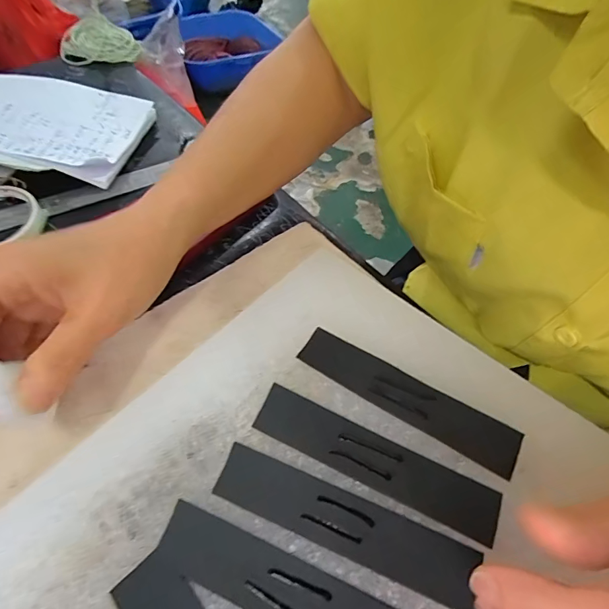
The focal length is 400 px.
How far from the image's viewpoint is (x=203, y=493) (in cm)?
18.7

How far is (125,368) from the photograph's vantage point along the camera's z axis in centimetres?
25.0

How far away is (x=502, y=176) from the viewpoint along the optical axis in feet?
0.747

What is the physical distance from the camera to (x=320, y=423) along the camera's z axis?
8.15 inches

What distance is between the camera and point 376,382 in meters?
0.221

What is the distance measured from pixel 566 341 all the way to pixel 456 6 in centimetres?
19.9

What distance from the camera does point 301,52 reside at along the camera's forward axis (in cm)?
30.8

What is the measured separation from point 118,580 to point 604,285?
273mm

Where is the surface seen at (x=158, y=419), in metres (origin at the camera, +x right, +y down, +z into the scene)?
(-0.078, 0.062, 0.210)

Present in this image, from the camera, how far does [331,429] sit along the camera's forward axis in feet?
0.674

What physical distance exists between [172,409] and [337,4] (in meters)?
0.275

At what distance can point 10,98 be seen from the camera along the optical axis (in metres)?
0.427

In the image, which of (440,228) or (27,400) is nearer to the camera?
(27,400)

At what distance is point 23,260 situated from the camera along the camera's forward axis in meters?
0.182

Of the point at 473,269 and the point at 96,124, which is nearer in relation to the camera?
the point at 473,269

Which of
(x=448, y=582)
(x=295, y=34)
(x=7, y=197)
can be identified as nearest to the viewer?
(x=448, y=582)

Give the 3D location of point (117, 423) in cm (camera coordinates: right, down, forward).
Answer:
(-9.8, 6.4, 20.8)

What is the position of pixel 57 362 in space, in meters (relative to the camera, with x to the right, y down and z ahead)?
(-0.118, 0.029, 0.190)

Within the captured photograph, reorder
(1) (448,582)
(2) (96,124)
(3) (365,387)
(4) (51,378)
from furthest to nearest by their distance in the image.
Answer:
(2) (96,124)
(3) (365,387)
(4) (51,378)
(1) (448,582)

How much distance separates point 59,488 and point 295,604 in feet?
0.405

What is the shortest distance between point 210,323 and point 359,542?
16.3cm

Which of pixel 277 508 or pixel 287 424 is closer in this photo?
pixel 277 508

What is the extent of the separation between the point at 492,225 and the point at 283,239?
0.152 metres
